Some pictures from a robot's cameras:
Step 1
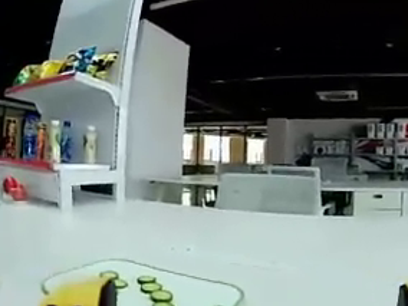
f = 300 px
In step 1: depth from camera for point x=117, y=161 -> 1.39 m
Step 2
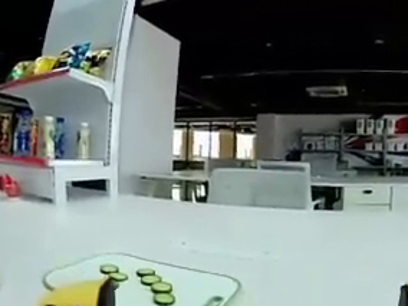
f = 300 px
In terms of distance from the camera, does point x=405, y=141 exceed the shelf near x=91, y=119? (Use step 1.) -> yep
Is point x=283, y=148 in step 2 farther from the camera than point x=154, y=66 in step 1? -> yep
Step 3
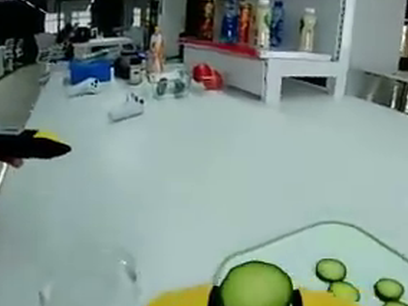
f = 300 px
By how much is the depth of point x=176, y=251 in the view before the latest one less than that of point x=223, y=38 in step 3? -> 0.53 m
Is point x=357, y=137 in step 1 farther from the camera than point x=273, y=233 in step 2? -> yep
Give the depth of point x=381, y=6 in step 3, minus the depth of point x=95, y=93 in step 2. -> 1.04 m
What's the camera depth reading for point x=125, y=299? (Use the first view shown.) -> 0.39 m
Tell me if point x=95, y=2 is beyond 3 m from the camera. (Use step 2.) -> nope
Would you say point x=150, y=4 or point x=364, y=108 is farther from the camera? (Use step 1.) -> point x=364, y=108
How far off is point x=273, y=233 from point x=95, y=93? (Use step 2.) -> 1.05 m
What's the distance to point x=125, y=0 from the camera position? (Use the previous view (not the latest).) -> 1.40 m
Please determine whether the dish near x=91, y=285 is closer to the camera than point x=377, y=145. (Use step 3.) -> yep
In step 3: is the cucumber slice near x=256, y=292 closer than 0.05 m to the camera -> nope
